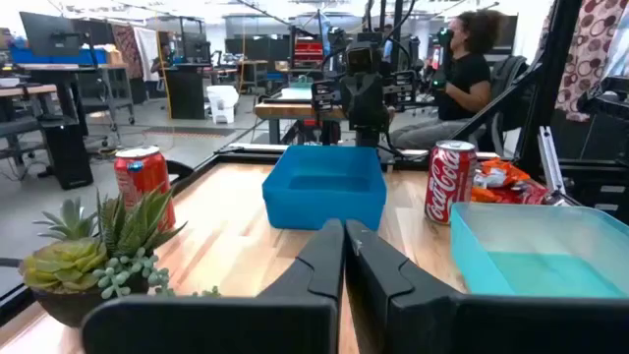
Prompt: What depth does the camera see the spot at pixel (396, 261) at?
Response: 0.07 m.

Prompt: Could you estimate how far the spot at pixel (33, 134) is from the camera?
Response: 3.44 m.

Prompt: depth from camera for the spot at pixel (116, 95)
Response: 5.12 m.

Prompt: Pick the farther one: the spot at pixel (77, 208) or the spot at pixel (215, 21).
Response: The spot at pixel (215, 21).

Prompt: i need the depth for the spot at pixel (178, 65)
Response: 5.28 m.

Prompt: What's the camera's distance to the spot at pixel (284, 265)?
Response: 0.40 m.

